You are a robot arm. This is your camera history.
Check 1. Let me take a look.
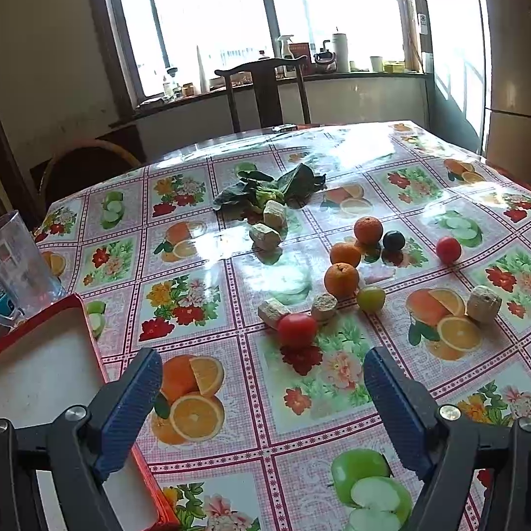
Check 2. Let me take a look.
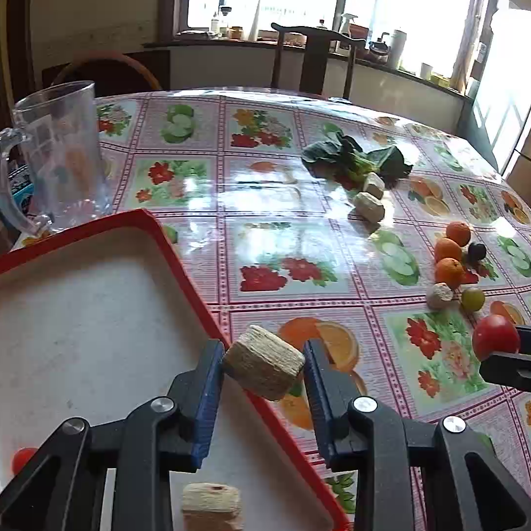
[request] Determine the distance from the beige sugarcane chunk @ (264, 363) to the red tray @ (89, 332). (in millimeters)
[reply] 167 mm
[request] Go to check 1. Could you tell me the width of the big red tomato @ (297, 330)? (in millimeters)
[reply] 36 mm
